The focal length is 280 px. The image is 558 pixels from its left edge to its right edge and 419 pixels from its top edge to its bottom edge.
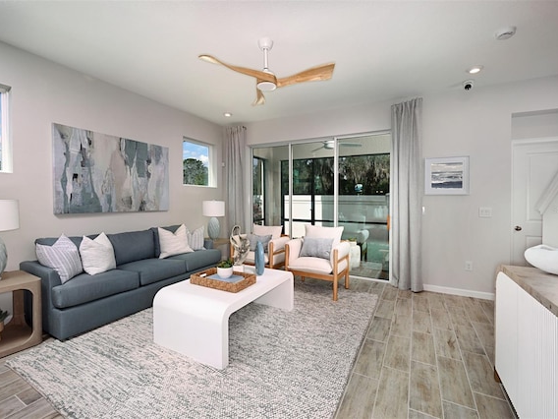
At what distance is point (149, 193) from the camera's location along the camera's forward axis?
4154 mm

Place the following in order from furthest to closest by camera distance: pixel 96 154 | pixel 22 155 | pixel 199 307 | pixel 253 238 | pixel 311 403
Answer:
1. pixel 253 238
2. pixel 96 154
3. pixel 22 155
4. pixel 199 307
5. pixel 311 403

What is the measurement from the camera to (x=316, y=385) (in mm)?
1913

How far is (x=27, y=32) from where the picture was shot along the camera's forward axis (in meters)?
2.51

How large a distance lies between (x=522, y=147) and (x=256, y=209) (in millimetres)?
4171

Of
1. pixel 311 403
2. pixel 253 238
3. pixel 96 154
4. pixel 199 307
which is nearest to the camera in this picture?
pixel 311 403

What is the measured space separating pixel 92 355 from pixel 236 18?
2.98 metres

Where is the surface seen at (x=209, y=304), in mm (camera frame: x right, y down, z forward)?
(-546, 744, 2195)

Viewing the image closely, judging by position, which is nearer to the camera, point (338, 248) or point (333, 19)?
point (333, 19)

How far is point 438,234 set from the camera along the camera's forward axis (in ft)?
13.2

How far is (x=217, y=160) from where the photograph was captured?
220 inches

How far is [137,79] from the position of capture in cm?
347

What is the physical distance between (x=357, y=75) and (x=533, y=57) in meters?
1.76

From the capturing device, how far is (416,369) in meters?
2.14

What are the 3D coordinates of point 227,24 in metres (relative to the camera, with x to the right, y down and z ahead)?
(-0.44, -1.58, 2.39)

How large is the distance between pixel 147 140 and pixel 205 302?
2.96 metres

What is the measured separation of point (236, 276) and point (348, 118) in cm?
316

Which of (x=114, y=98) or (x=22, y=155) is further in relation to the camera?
(x=114, y=98)

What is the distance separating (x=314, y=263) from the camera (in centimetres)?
370

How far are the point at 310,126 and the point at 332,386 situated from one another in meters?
3.96

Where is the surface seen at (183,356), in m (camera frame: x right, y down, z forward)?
(-0.77, 1.18, 2.24)

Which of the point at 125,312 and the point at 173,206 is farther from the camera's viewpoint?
the point at 173,206

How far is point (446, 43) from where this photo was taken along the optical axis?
2722 millimetres
